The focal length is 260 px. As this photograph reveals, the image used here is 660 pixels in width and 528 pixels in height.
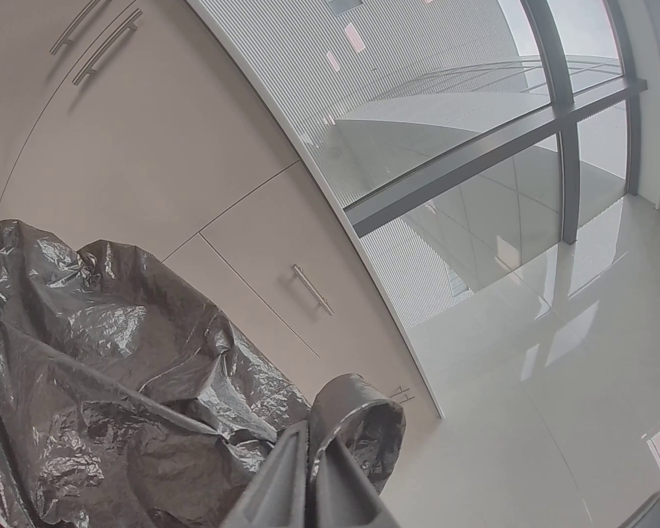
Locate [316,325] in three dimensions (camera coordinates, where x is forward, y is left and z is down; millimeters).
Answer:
(593, 31, 145)

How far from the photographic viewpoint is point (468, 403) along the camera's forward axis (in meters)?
1.015

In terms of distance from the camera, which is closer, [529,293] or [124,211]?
[124,211]

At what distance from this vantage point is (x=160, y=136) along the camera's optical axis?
33.6 cm

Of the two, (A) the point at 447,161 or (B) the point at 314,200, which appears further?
(A) the point at 447,161

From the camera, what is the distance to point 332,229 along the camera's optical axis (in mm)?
474

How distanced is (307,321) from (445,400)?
3.128ft

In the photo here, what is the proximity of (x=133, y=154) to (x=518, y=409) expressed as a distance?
1.506m

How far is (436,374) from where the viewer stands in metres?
1.214

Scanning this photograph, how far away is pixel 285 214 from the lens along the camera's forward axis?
17.53 inches

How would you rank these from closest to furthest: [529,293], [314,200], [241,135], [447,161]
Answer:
1. [241,135]
2. [314,200]
3. [447,161]
4. [529,293]

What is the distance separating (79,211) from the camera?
352 millimetres

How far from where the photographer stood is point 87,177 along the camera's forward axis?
330mm

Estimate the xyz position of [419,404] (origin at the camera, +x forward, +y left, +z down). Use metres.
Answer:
(0.911, -0.371, 0.551)

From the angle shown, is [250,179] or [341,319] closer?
[250,179]

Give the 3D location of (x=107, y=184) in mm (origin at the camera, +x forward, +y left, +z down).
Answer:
(346, 386, -154)

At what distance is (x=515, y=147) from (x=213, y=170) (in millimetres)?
1097

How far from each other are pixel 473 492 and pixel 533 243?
135.3 cm

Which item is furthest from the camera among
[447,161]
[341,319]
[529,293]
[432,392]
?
[529,293]

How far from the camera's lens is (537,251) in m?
1.361

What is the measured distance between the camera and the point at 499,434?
83.6 centimetres

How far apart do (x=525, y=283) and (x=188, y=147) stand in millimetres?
1699

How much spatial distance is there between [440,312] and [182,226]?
1463 millimetres
